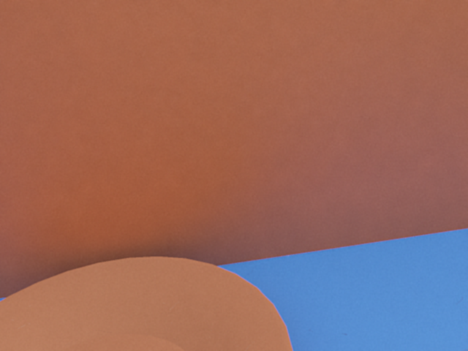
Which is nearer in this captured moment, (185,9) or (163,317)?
(185,9)

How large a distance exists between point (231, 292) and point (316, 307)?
0.041m

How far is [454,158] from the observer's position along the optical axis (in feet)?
1.317

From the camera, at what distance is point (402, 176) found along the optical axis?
409 millimetres

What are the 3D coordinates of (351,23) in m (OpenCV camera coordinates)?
(0.050, -0.065, 0.369)

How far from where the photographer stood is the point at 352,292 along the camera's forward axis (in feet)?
1.319

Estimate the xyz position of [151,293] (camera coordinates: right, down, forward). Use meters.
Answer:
(-0.040, 0.057, 0.417)

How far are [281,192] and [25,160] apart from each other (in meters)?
0.125

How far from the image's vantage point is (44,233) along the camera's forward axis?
1.443 feet

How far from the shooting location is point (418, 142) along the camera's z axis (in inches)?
15.67

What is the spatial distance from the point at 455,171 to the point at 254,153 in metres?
0.096

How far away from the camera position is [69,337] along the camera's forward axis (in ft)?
1.357

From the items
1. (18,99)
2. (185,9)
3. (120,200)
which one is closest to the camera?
(185,9)

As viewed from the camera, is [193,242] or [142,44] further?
[193,242]

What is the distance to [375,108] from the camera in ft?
1.280

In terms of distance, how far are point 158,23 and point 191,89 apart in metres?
0.035

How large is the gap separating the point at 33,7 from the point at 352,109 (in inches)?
5.85

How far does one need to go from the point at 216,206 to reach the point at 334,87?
0.086 meters

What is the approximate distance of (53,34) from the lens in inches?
14.97

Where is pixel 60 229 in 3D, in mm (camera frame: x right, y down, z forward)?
(-89, 28, 438)

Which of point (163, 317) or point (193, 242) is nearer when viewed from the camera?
point (163, 317)

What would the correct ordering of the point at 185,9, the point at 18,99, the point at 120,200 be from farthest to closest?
the point at 120,200 > the point at 18,99 > the point at 185,9

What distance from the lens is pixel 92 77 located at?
1.281 feet
